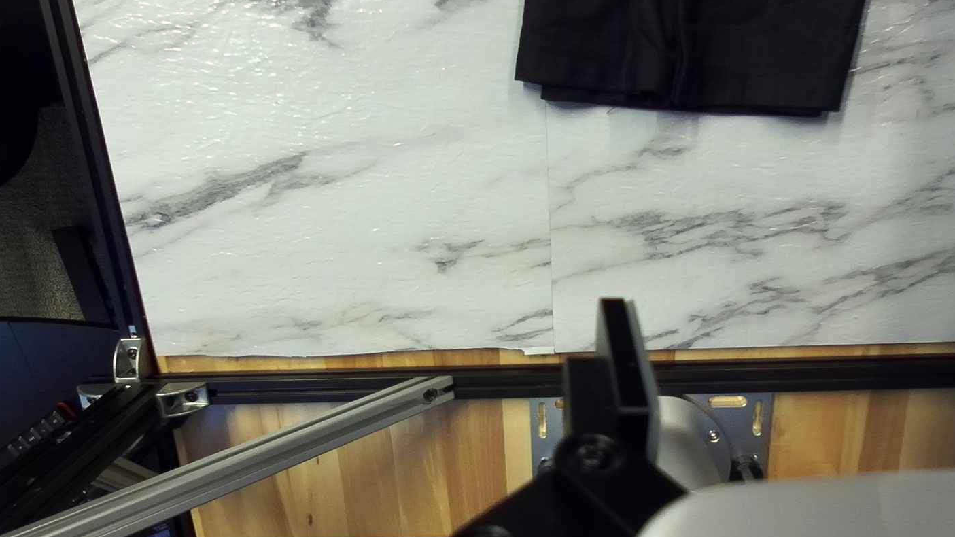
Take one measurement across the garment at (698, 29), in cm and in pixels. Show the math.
Physical size: about 20.8 cm
Edge pixels: (523, 29), (858, 29)
Size in pixels = 858 - 523 = 335 px
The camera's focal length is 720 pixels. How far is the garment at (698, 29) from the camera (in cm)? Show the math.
Depth = focal length * physical size / size in pixels = 720 * 20.8 / 335 = 44.7 cm
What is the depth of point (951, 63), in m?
0.464
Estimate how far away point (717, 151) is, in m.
0.487
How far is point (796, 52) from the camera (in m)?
0.454
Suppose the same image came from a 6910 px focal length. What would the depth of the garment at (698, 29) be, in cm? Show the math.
Depth = focal length * physical size / size in pixels = 6910 * 20.8 / 335 = 429.0 cm
